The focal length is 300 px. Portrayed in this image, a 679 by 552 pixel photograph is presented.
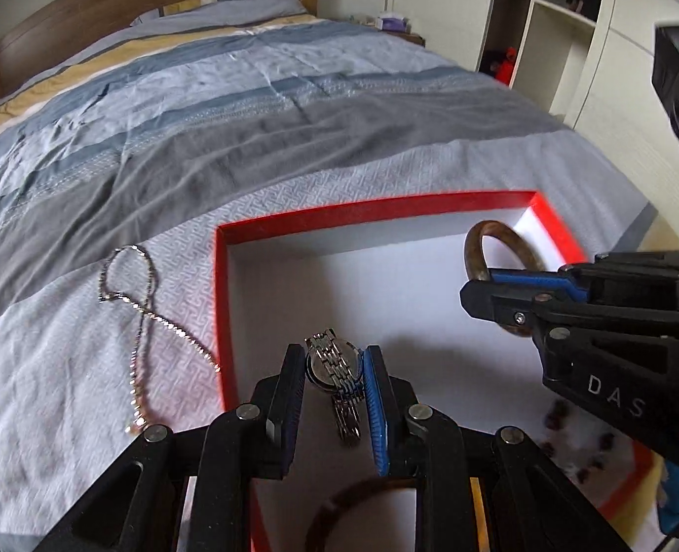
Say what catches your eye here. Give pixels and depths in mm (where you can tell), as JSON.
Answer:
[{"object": "silver metal watch", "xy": [333, 368], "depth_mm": 119}, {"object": "silver chain necklace", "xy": [145, 314]}, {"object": "red-rimmed white box", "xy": [376, 208], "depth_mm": 157}]

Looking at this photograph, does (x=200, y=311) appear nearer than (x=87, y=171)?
Yes

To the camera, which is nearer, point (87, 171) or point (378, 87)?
point (87, 171)

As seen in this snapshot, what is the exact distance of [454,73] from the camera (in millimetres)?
458

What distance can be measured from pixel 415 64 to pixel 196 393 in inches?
24.48

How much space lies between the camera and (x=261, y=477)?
6.5cm

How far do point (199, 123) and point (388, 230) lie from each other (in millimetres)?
268

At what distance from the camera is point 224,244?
142 millimetres

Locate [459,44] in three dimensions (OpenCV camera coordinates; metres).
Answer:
(0.583, -1.112, 1.064)

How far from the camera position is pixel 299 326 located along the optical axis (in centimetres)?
15.2

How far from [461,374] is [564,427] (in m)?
0.08

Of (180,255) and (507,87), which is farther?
(507,87)

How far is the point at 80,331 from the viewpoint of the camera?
5.54 inches

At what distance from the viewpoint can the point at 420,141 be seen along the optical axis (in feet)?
0.87

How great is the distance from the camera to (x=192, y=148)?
255mm

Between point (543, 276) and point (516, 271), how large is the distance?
0.054ft

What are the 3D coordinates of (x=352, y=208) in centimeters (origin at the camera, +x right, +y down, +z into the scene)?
(0.6, -3.5, 15.3)

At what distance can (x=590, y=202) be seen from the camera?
0.769 ft
